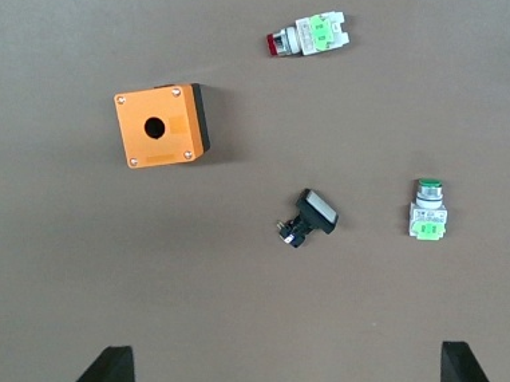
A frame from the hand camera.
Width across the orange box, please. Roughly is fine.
9 cm
